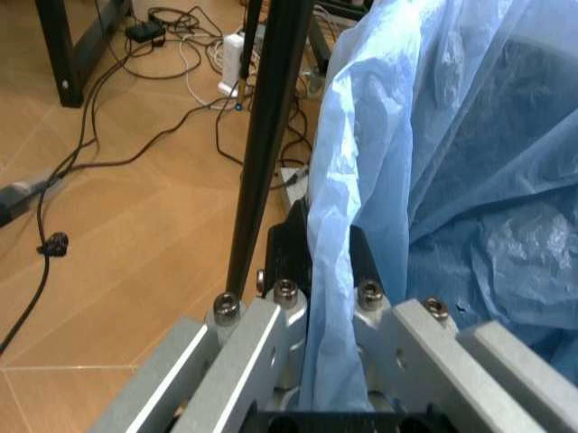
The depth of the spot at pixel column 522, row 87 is 14.8 centimeters.
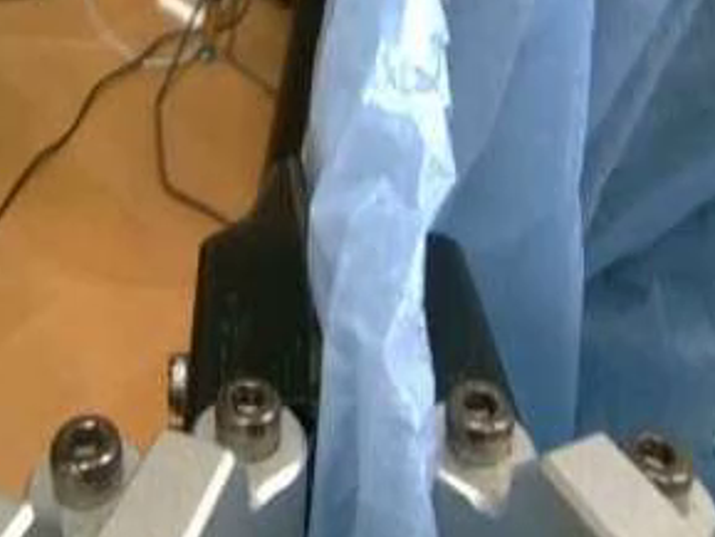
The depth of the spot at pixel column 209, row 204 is 112.7 centimeters.
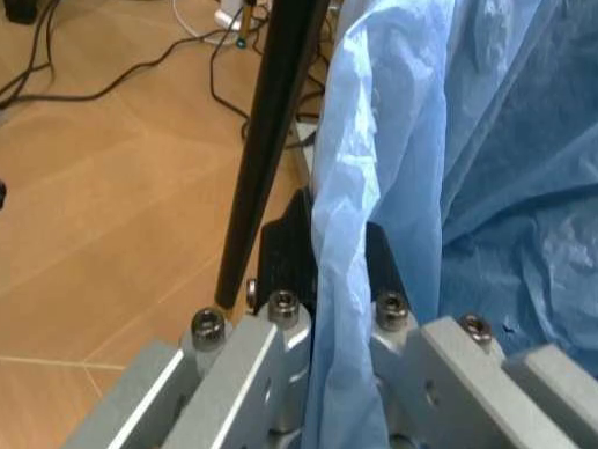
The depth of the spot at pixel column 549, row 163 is 16.9 centimeters.
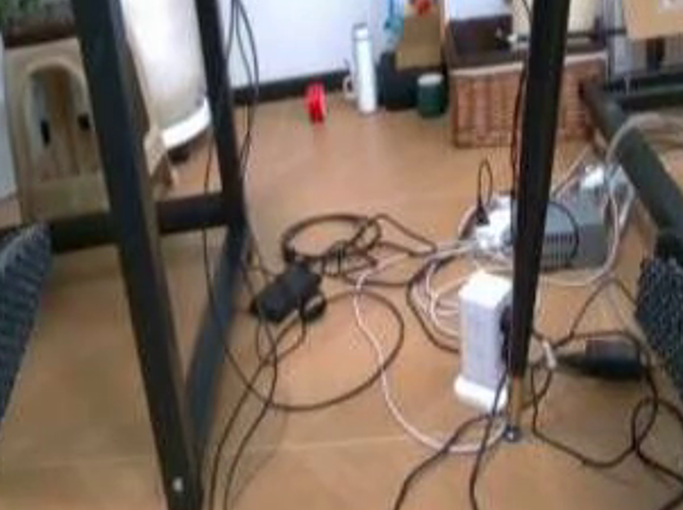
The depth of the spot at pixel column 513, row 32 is 219.1 centimeters.
